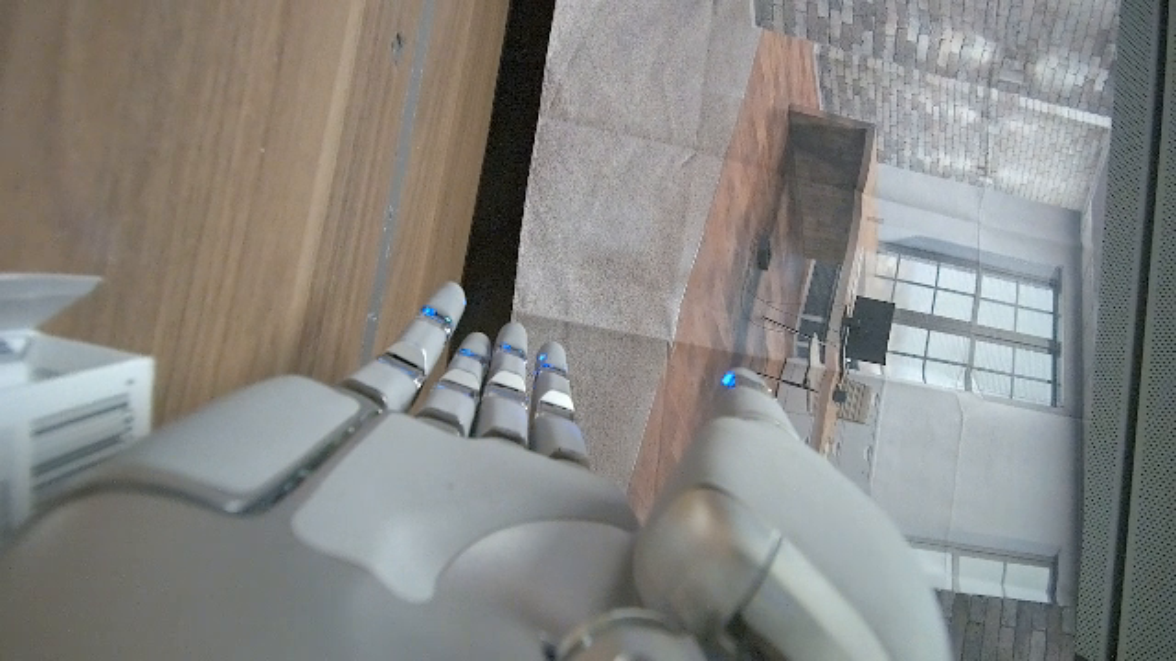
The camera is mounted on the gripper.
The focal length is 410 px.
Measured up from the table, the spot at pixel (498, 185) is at 2.3 cm.
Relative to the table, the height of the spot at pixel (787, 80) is 36.3 cm.
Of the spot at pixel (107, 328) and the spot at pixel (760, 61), the spot at pixel (760, 61) is higher.
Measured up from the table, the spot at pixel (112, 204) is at 0.0 cm.
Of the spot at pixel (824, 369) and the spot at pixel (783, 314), the spot at pixel (824, 369) is higher.
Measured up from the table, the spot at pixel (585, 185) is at 13.0 cm.
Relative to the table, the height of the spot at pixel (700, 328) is 29.7 cm.
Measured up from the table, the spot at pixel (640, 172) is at 19.4 cm.
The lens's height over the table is 10.6 cm.
